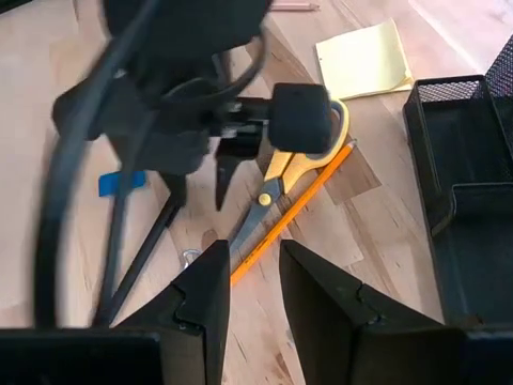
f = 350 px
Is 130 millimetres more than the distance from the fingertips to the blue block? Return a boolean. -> false
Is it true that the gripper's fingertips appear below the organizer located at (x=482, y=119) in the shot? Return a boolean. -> true
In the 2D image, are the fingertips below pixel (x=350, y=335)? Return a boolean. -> false
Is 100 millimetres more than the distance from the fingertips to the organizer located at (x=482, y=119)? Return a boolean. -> false
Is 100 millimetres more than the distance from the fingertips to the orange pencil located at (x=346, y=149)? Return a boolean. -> false
